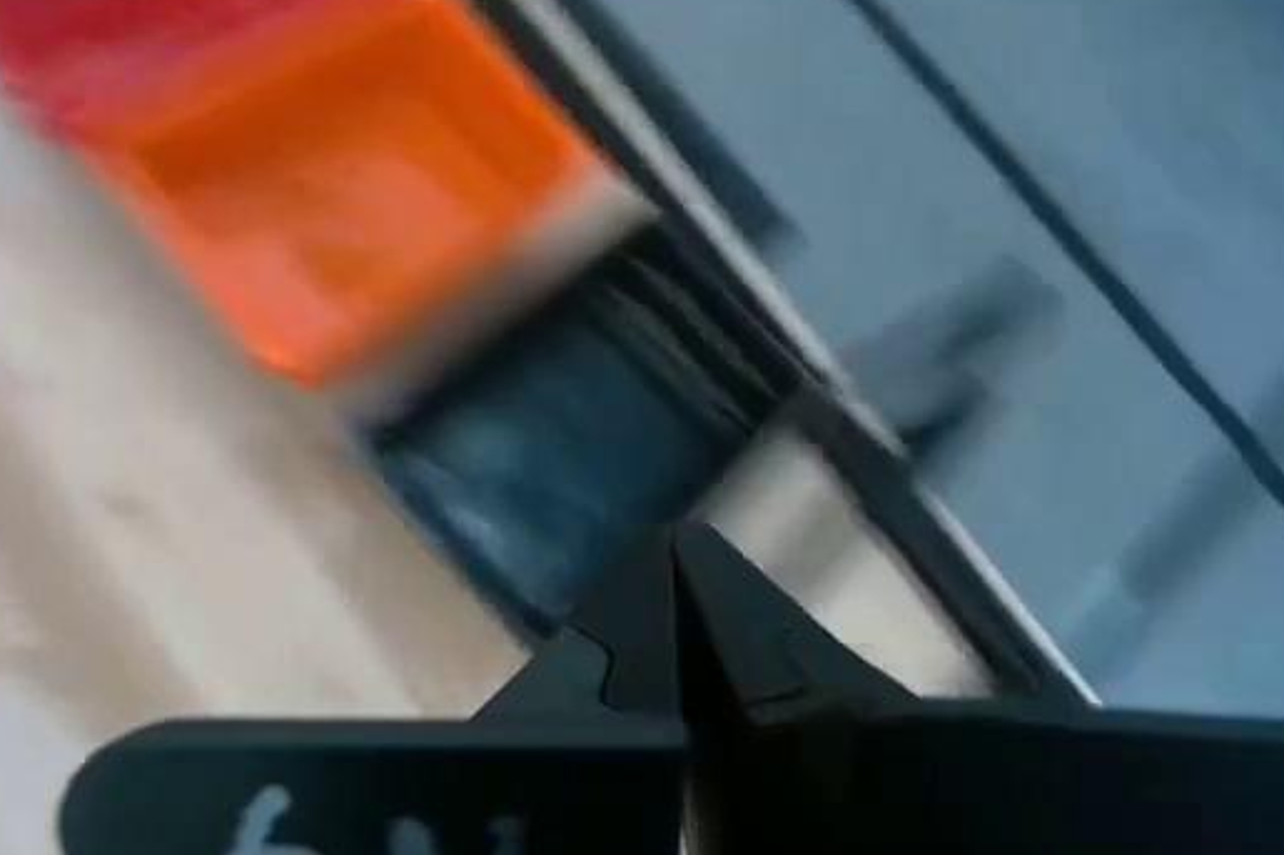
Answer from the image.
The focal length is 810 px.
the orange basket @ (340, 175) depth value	340 mm
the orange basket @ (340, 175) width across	156 mm
